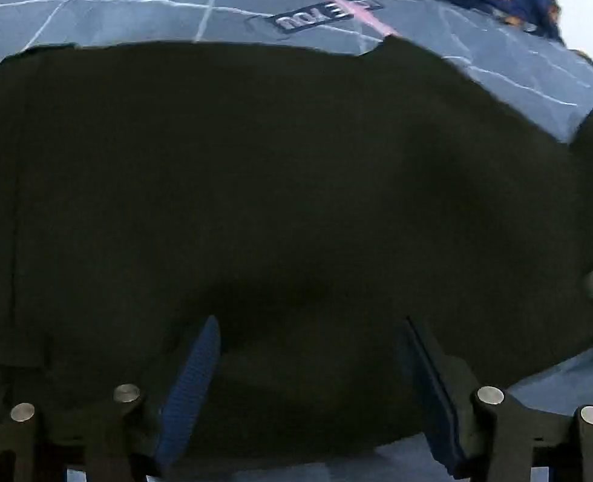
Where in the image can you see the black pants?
(258, 201)

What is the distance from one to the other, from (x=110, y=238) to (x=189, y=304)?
38 millimetres

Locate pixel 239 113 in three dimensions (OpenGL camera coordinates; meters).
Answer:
(-0.026, 0.057, -0.160)

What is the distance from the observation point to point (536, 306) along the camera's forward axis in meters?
0.169

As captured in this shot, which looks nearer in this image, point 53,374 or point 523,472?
point 523,472

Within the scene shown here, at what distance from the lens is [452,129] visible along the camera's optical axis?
213mm

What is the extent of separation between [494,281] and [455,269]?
2.6 cm

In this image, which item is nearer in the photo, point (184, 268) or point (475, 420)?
point (475, 420)

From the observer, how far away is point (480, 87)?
0.809 feet

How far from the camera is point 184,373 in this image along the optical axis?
8.4 cm

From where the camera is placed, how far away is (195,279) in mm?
127

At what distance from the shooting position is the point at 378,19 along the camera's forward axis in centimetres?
29.7

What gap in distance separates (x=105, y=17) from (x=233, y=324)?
9.36 inches

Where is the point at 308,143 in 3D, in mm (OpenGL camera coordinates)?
(5, 44, -166)

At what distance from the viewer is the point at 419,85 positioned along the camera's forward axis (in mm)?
223

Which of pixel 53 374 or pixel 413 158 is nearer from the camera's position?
pixel 53 374

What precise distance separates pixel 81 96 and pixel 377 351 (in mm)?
164

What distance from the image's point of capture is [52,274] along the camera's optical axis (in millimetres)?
110
